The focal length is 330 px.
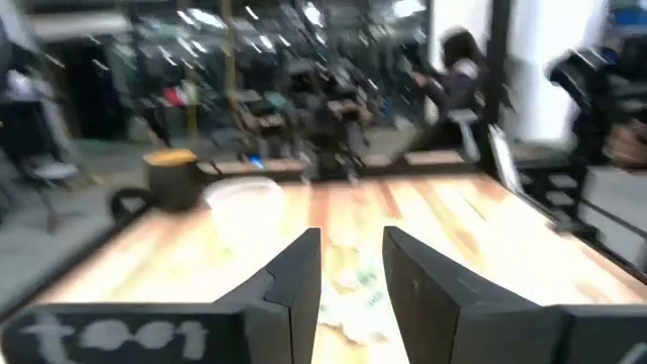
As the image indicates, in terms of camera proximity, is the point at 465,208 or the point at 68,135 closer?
the point at 465,208

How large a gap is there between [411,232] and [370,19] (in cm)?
408.4

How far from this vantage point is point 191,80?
442.1 cm

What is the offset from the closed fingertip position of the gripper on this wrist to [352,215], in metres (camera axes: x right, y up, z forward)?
(0.038, -0.036, 0.484)

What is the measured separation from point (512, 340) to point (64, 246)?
10.117 feet

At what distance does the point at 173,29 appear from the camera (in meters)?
4.224

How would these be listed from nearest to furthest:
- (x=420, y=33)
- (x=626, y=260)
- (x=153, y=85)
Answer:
(x=626, y=260), (x=420, y=33), (x=153, y=85)

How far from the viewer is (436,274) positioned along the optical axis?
0.071 meters

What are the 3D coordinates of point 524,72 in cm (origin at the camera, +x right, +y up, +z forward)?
(252.2, 143.5, 412.0)

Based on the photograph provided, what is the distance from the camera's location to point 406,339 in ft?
0.279

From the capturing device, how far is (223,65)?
436.4 centimetres

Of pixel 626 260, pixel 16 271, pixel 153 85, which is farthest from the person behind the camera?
pixel 153 85

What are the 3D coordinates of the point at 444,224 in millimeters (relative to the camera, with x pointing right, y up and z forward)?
(196, -66, 540)

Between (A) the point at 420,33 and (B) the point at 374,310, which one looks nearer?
(B) the point at 374,310

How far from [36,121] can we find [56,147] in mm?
332

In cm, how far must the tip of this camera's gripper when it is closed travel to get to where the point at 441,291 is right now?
4.6

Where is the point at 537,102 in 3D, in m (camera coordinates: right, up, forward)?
(2.695, 1.053, 4.131)

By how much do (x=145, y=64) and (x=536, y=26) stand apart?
16.374ft

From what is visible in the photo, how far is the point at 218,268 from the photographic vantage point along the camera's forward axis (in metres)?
0.451

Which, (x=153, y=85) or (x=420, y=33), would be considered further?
(x=153, y=85)

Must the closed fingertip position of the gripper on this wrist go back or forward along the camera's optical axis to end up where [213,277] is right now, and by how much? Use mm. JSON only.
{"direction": "forward", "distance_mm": 321}

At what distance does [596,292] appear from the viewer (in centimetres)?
36.1

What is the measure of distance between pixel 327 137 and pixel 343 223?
0.830 ft

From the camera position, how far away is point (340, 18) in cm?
401.6

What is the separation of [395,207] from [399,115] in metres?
3.587

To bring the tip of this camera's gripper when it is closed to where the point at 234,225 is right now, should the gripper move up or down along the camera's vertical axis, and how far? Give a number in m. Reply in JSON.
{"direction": "down", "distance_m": 0.038}

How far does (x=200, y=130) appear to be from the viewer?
4630 millimetres
